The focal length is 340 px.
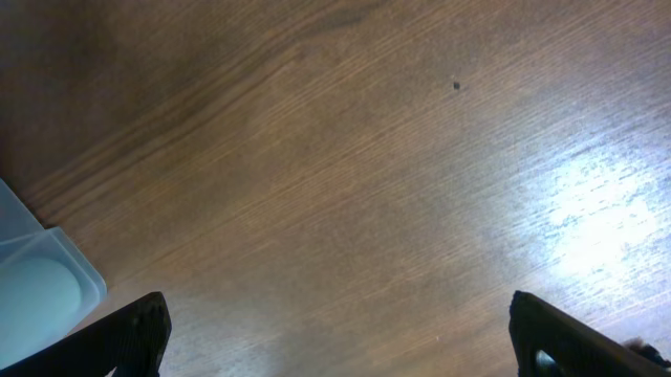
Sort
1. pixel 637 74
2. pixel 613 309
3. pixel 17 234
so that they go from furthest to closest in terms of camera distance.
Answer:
pixel 17 234
pixel 613 309
pixel 637 74

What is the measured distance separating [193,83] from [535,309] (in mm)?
245

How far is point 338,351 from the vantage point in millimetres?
289

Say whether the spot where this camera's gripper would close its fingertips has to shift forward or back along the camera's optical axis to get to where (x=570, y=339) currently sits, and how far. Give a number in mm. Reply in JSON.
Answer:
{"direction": "back", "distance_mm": 25}

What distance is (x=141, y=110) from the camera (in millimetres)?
254

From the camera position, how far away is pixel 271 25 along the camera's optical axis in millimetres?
230

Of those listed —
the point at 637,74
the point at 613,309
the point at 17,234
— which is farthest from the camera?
the point at 17,234

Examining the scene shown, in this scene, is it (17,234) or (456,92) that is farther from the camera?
(17,234)

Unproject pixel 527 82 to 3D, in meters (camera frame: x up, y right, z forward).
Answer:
(0.070, 0.129, 0.223)

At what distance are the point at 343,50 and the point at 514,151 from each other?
0.448ft

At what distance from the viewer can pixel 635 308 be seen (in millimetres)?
255

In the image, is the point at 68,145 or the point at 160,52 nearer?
the point at 160,52

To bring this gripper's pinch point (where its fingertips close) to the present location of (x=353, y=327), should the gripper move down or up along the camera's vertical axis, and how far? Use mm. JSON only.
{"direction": "down", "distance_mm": 81}

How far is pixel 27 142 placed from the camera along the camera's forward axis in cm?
26.9

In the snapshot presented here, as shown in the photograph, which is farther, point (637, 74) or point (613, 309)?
point (613, 309)

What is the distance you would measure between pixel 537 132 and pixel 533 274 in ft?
0.35

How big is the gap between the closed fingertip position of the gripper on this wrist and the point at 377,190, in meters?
0.16

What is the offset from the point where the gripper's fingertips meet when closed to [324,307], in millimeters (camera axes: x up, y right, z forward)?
(-64, -6, 185)

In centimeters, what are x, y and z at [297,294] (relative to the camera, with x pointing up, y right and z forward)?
(-8.8, -2.9, 27.9)

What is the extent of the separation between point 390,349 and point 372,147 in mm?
171

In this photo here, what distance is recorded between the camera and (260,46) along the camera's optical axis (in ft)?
0.77

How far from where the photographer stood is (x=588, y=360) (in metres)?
0.06

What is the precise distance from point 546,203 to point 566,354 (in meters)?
0.20

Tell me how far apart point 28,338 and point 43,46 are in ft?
0.68

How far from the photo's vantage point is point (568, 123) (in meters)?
0.23

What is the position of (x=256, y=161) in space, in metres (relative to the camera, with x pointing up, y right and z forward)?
(0.019, -0.057, 0.254)

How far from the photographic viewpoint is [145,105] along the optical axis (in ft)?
0.83
